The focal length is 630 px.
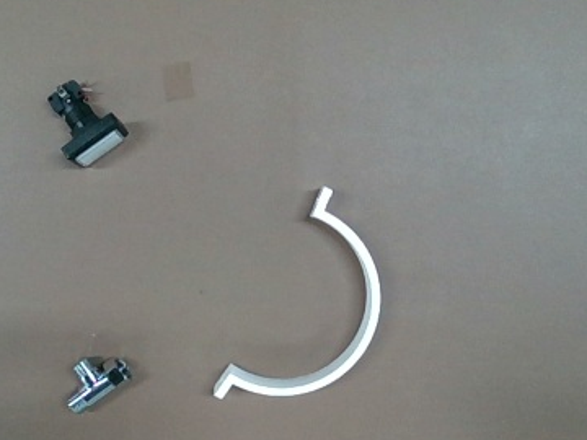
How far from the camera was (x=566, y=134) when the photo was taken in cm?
55.4

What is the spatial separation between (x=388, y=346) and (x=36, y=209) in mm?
320

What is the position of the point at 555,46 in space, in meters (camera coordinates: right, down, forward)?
(0.205, -0.135, 0.552)

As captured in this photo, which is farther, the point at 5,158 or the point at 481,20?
the point at 481,20

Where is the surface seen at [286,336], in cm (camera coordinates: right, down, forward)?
(-0.7, 10.0, 53.4)

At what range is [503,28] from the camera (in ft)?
1.798

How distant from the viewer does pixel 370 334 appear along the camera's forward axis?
527 millimetres

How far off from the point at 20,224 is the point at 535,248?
431 mm

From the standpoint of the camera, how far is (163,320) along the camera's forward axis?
0.524m

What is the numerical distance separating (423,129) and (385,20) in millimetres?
92

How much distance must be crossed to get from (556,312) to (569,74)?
0.632 ft

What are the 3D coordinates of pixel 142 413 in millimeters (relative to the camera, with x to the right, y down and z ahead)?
(-130, 168, 523)

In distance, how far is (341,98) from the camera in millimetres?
537

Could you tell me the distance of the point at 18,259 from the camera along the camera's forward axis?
1.682 ft

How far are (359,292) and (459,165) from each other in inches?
5.15

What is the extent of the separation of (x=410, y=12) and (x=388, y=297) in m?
0.230

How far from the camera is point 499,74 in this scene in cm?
54.8

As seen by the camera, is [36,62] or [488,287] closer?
[36,62]

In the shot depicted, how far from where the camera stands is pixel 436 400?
54.7 centimetres

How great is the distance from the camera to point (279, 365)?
0.534 m
